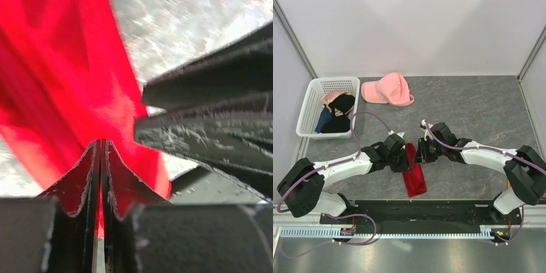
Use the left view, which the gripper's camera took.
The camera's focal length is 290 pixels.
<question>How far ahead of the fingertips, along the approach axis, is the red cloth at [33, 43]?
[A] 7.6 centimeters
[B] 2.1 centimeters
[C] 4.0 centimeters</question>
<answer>C</answer>
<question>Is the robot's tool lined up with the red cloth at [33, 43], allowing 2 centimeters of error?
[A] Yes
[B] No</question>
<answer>B</answer>
